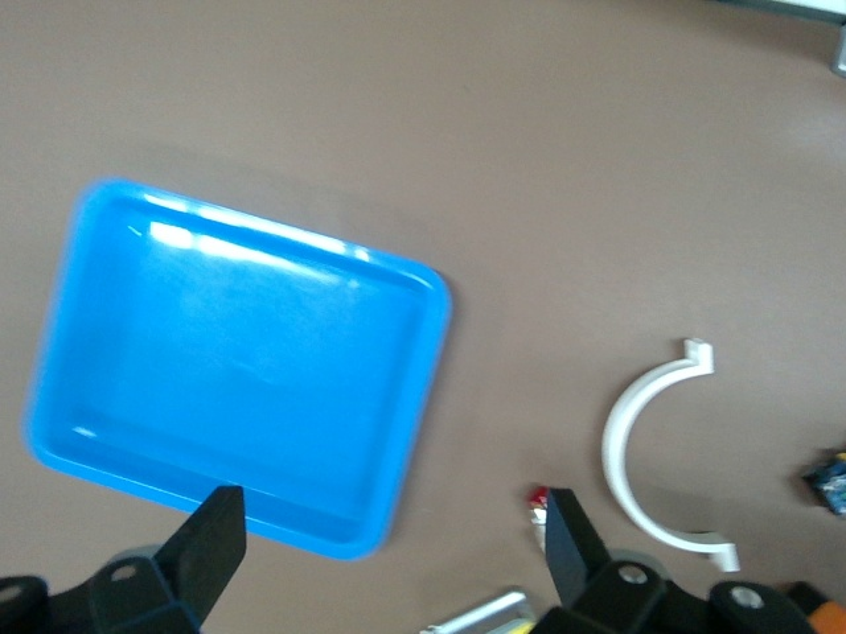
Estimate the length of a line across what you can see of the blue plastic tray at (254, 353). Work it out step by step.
Physical size ≈ 33.5 cm
Edge pixels: (49, 317), (417, 421)
Size in the image = √((417 - 49)² + (421 - 317)²) = 382 px
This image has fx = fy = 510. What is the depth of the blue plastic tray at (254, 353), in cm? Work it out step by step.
Distance from the camera = focal length × physical size / size in the image = 510 × 33.5 / 382 = 44.7 cm
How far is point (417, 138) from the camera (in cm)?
44.8
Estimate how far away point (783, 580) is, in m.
0.448
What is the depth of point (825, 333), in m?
0.437
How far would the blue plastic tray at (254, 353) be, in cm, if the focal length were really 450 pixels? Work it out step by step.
Distance from the camera = focal length × physical size / size in the image = 450 × 33.5 / 382 = 39.5 cm
